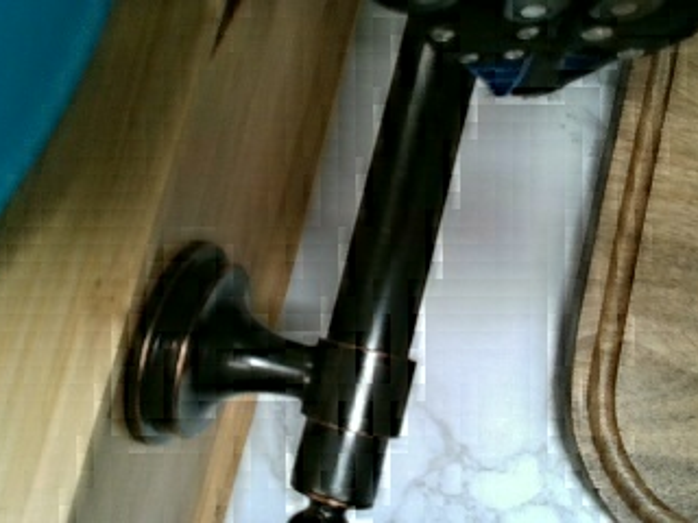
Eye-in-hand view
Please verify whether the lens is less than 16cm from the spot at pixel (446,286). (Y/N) N
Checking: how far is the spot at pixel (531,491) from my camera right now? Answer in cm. Roughly 23.3cm
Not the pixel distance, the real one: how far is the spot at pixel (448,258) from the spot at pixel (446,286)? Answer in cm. Roughly 1.0cm
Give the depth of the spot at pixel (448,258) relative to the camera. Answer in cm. Roughly 24.6cm
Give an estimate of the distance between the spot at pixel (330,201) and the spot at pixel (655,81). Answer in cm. Roughly 12.3cm
